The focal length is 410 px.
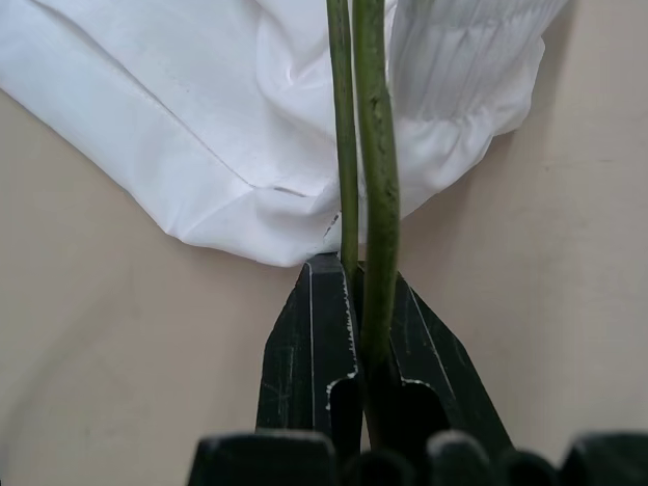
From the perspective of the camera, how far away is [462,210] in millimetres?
134

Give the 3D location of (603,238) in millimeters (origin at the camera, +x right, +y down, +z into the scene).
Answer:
(91, -2, 134)

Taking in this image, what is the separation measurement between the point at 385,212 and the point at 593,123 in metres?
0.117

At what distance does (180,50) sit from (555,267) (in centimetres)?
14.3

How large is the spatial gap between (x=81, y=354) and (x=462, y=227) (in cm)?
13.1

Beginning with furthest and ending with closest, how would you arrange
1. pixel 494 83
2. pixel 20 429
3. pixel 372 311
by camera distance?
pixel 20 429
pixel 494 83
pixel 372 311

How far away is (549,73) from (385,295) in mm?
120

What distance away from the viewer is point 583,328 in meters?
0.131

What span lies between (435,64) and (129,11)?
11.5 cm

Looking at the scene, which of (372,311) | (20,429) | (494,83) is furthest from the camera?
(20,429)

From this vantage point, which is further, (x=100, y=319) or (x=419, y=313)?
(x=100, y=319)

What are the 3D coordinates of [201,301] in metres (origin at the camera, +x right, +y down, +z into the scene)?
(-0.039, 0.019, 0.132)

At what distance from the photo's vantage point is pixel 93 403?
131 mm

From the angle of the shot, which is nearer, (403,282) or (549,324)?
(403,282)

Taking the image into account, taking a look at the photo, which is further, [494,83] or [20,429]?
[20,429]

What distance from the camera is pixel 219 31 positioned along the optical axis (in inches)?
5.41

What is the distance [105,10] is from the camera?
140 millimetres

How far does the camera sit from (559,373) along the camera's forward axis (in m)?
0.129

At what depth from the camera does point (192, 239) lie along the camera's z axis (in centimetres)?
11.5

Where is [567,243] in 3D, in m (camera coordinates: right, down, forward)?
(0.079, 0.000, 0.133)

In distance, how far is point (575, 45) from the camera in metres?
0.140

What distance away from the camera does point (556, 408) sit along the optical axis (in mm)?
128

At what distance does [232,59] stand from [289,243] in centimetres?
7.1
